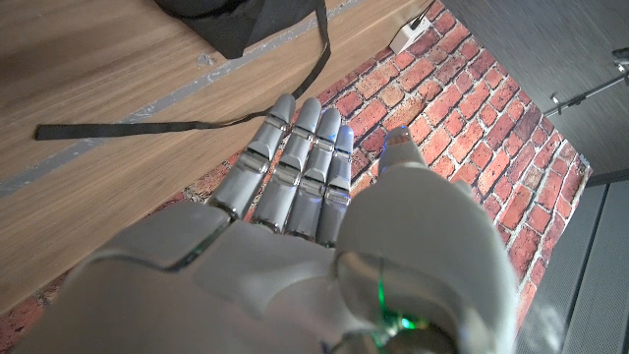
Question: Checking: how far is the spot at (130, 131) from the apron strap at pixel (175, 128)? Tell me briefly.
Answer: Roughly 5.7 centimetres.

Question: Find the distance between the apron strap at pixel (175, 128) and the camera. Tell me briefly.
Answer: Roughly 30.6 centimetres.

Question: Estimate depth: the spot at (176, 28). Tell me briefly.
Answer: About 20.4 centimetres from the camera.

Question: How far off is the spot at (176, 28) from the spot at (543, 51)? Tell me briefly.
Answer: About 220.5 centimetres apart.

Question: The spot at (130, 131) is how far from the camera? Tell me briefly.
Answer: About 25.3 centimetres.

